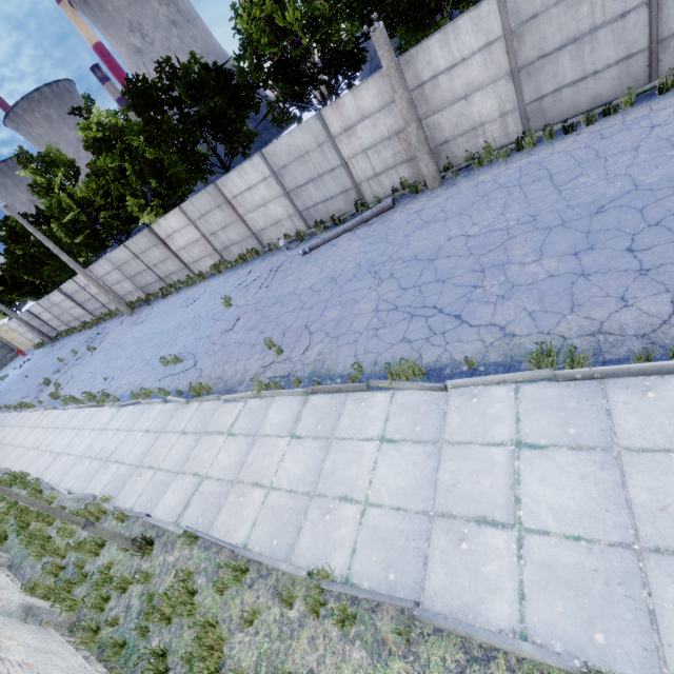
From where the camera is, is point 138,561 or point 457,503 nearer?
point 457,503

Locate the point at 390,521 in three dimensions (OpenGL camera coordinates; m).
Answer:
(0.71, -2.48, -4.52)

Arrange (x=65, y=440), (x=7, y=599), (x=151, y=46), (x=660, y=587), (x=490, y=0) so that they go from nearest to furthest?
1. (x=660, y=587)
2. (x=7, y=599)
3. (x=490, y=0)
4. (x=65, y=440)
5. (x=151, y=46)

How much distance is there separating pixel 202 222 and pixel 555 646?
1897 cm

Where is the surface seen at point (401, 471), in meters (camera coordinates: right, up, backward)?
(0.95, -1.97, -4.94)

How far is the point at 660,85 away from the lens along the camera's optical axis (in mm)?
8336

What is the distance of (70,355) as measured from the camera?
81.0ft

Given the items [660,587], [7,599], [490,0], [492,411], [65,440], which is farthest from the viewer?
[65,440]

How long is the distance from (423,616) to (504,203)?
8729 mm

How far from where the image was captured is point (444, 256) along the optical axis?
829 cm

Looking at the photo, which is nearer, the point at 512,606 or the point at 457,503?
the point at 512,606

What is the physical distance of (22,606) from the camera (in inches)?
228

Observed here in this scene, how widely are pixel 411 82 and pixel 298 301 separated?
760 centimetres

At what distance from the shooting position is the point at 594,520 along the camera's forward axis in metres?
3.46

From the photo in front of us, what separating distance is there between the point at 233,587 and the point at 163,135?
20.3 meters

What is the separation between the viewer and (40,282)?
34.1 m

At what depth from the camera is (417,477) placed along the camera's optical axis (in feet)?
15.6

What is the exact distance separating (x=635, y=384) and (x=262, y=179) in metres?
14.4

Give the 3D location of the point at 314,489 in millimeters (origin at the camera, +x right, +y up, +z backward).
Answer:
(-371, -2491, -5516)

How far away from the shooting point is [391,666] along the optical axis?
3496 millimetres

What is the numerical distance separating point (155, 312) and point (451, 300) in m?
18.8

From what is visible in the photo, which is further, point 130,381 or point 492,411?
point 130,381

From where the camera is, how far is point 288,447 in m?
6.51
